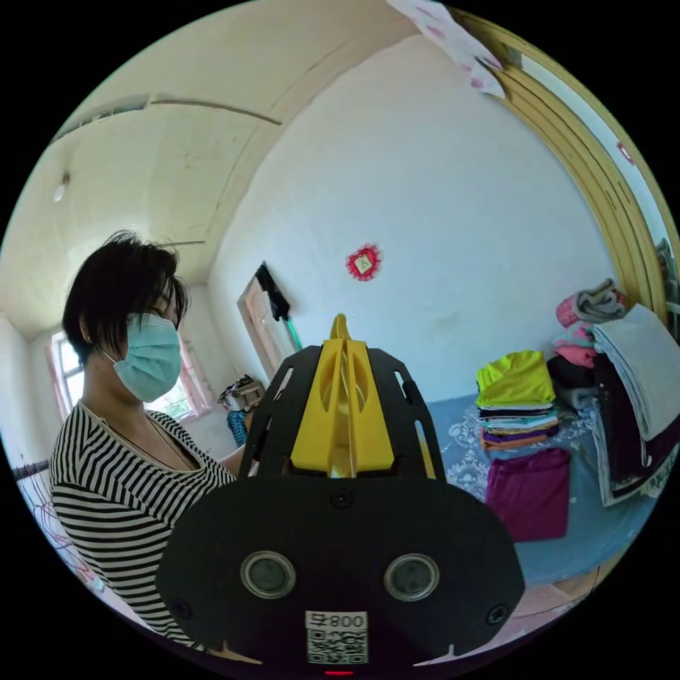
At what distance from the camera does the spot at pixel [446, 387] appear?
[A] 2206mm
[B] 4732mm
[A] 2206mm
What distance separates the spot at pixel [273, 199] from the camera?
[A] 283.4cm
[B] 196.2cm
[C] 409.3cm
[A] 283.4cm
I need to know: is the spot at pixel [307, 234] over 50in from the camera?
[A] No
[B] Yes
[B] Yes
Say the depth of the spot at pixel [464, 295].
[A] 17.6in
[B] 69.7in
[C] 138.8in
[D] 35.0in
[B] 69.7in
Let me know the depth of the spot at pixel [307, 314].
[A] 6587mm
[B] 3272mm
[B] 3272mm
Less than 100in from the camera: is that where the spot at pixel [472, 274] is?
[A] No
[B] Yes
[B] Yes
